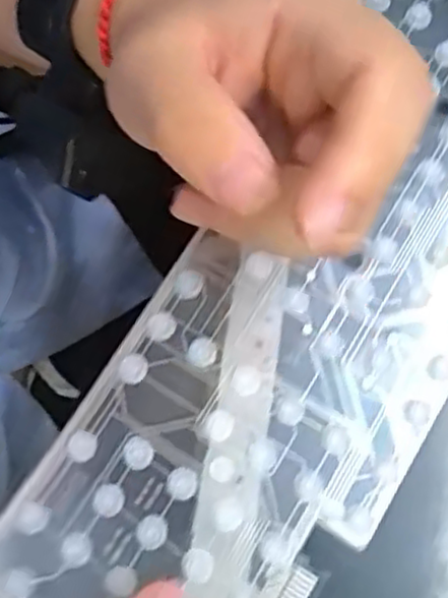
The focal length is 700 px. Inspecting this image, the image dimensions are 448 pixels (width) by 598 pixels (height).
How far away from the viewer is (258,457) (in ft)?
0.85

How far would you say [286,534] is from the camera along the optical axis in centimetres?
25.3

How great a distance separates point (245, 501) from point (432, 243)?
11.9 cm

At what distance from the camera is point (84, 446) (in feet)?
0.86

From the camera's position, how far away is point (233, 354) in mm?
266

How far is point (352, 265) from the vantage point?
0.27 meters

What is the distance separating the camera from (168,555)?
9.98 inches

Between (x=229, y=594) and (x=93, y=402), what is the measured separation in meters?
0.08

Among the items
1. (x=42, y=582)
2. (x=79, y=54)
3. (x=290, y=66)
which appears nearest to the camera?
(x=290, y=66)

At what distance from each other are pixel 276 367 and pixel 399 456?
0.05 m

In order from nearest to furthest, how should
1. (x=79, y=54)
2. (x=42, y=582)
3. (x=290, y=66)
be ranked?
(x=290, y=66), (x=42, y=582), (x=79, y=54)

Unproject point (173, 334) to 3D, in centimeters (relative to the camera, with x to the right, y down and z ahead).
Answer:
(-1.9, 1.2, 26.8)

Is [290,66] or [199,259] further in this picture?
[199,259]

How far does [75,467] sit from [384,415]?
113mm

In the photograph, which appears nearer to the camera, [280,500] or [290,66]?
[290,66]

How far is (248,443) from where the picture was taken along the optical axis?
0.26 meters

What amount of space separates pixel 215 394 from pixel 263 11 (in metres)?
0.14

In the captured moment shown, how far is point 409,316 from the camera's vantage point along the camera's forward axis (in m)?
0.27

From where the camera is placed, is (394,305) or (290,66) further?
(394,305)

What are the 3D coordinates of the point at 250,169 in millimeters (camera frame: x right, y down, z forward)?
(6, -31, 163)

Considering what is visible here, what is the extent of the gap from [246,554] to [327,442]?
47mm

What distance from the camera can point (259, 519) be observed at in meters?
0.25

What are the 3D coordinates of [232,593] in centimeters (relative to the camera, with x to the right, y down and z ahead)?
(0.3, 9.8, 24.9)
